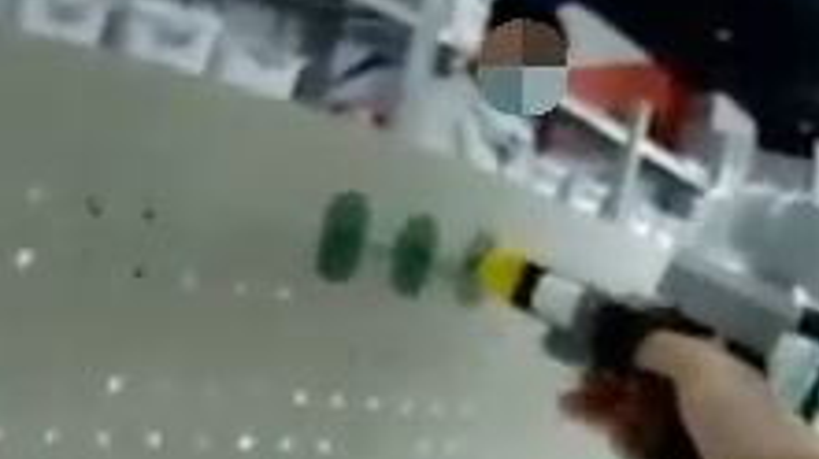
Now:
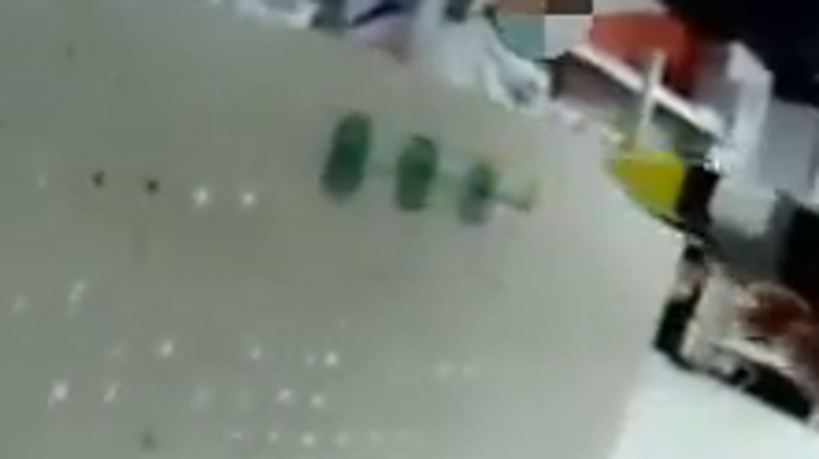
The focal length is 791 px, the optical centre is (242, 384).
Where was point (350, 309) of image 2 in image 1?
[343, 393]
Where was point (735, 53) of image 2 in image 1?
[719, 104]
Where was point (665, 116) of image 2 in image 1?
[651, 170]
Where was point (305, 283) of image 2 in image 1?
[298, 368]
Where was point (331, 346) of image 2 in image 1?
[323, 432]
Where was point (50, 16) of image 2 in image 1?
[33, 89]
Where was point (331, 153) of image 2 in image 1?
[326, 233]
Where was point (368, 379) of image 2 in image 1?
out of view
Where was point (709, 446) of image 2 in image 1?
out of view
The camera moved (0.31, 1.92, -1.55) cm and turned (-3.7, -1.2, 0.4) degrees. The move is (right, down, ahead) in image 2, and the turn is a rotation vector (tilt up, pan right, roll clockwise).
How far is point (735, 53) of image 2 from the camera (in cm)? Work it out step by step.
Same point in image 1: (719, 104)
Lens distortion: too large to triangulate
Depth ~ 392.7 cm
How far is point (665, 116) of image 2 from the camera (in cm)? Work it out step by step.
Same point in image 1: (651, 170)
Lens distortion: too large to triangulate
Depth ~ 371.0 cm
